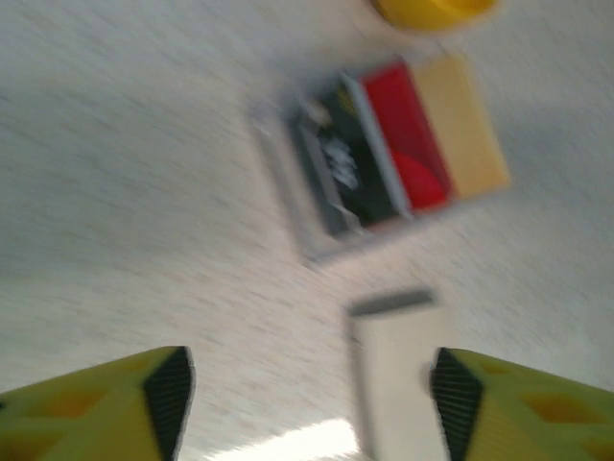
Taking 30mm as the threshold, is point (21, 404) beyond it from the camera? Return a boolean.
true
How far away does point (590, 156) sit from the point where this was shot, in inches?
15.6
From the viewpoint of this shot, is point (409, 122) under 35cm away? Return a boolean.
true
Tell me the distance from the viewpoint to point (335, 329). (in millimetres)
244
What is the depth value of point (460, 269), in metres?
0.296
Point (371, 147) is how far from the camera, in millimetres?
210
